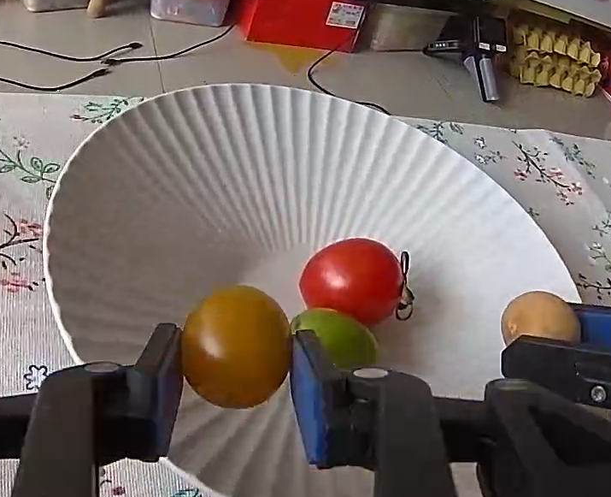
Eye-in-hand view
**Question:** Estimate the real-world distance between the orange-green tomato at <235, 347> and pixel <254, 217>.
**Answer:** 12.8cm

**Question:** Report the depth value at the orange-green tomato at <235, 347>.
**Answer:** 14.3cm

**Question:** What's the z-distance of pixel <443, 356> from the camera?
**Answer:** 24.5cm

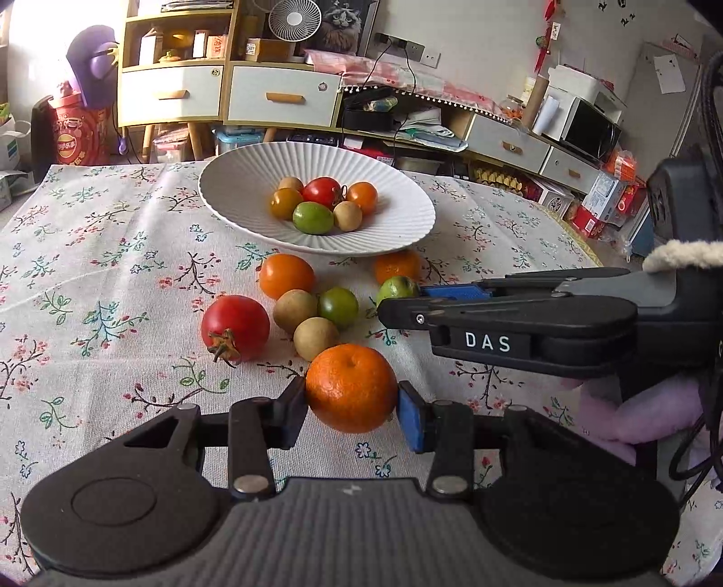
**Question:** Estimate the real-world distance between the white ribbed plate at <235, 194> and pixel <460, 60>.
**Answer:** 146.6cm

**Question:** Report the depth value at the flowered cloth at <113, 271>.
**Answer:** 21.0cm

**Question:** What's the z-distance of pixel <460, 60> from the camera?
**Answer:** 114.6cm

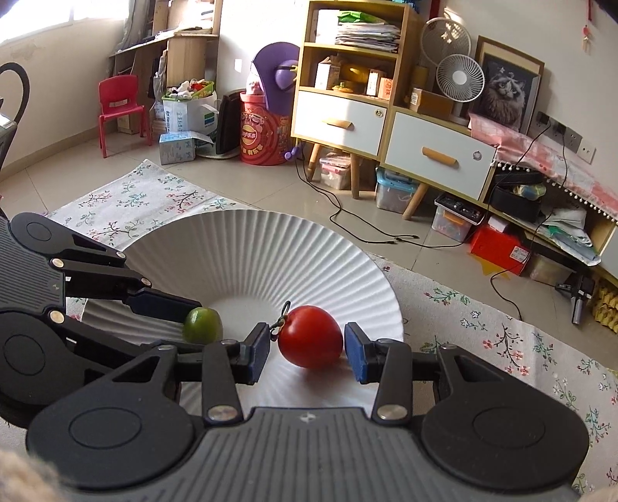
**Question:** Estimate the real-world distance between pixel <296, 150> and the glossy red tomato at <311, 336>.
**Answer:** 114.8cm

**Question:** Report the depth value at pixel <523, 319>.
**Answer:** 69.3cm

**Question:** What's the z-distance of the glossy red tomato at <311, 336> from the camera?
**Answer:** 13.7cm

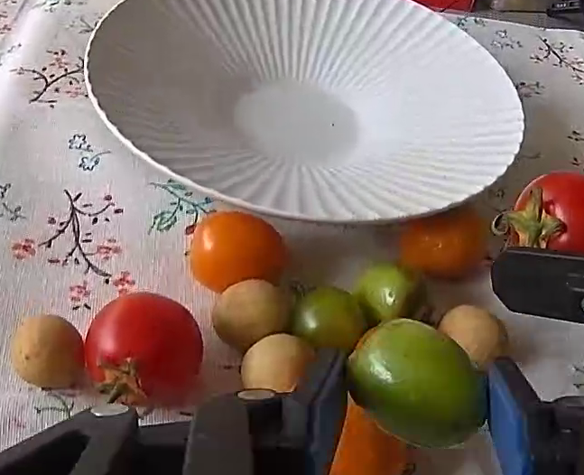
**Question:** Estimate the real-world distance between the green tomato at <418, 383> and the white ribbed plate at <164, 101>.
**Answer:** 20.4cm

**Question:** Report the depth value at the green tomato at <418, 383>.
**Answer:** 14.0cm

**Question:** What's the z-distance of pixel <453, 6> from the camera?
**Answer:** 125.2cm

